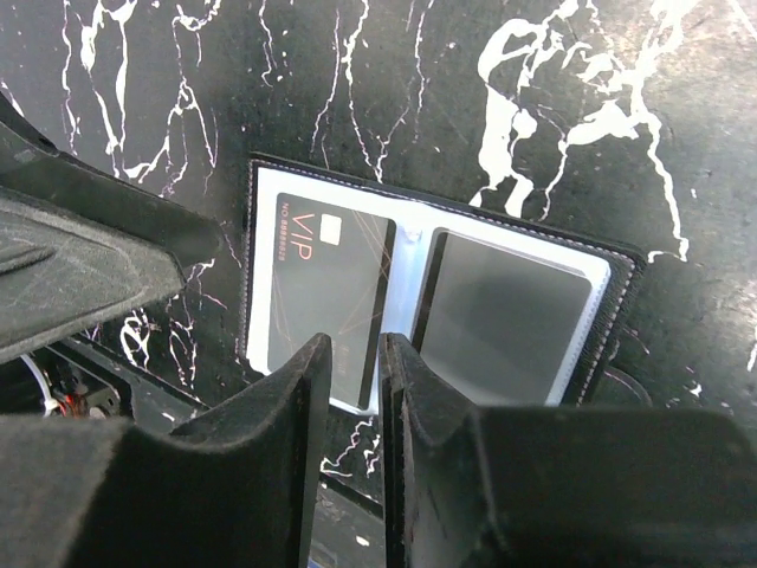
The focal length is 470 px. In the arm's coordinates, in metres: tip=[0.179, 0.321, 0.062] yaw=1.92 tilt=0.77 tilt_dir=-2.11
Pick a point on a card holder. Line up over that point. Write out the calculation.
Card holder: pixel (424, 266)
Where the gripper would land: (404, 308)
Offset right in the image ~ 0.007 m
Offset up in the image ~ 0.018 m
Image right, in the arm's axes = (cos(yaw), sin(yaw)) = (cos(1.92), sin(1.92)) = (-0.342, 0.940)
Image up, in the arm's axes = (-sin(yaw), cos(yaw)) = (-0.940, -0.342)
Move = offset right * image right + offset up * image up = 0.007 * (-0.342, 0.940) + 0.018 * (-0.940, -0.342) = (-0.019, 0.000) m
Target = tip + move = (0.179, 0.321) + (-0.019, 0.000) = (0.160, 0.321) m
Length of the move = sqrt((-0.019)**2 + 0.000**2) = 0.019 m
Lined up before moving (within 0.02 m)? 0.019 < 0.02, so yes
